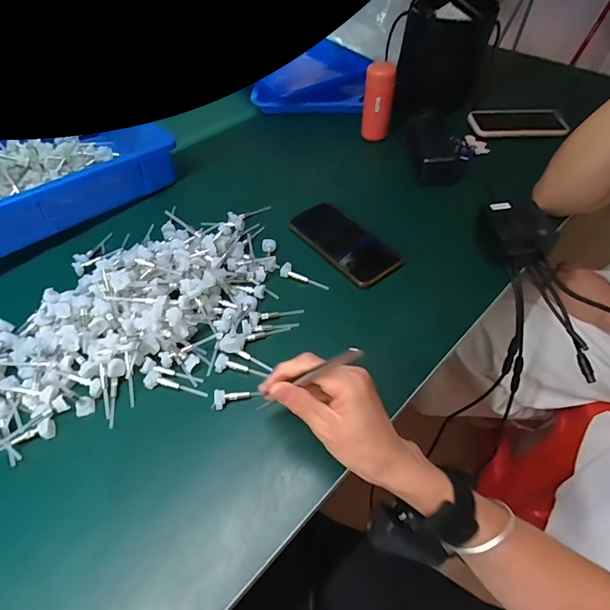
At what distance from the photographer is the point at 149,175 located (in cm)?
58.1

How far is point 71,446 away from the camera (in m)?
0.377

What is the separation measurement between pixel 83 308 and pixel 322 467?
31.0 centimetres

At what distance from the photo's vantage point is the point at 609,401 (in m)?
0.659

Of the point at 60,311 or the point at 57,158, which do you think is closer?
the point at 60,311

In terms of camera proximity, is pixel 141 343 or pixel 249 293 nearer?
pixel 141 343

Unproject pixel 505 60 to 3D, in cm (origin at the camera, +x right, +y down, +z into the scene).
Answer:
(51.7, -63.0, 98.8)

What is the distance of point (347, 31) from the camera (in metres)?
0.891

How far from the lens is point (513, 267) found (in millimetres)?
483

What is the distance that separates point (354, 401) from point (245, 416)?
139 millimetres

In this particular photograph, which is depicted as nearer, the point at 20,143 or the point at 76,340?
the point at 76,340

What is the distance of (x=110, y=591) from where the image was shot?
31.7 cm

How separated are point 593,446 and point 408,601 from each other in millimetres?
406

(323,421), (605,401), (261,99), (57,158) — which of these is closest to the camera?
(323,421)

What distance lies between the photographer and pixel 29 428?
376 mm

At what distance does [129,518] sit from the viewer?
349 mm

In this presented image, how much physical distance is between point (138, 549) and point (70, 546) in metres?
0.062

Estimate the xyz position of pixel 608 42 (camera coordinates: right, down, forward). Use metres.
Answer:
(1.079, -0.933, 1.363)

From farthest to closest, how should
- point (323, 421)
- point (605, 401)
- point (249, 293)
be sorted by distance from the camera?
1. point (605, 401)
2. point (249, 293)
3. point (323, 421)

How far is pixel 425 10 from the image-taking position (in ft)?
2.033

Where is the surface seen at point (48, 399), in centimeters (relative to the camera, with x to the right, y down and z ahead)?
(-26.0, 9.5, 38.8)

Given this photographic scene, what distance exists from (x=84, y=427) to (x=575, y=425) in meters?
0.793

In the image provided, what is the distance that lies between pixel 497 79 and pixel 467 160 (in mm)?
571
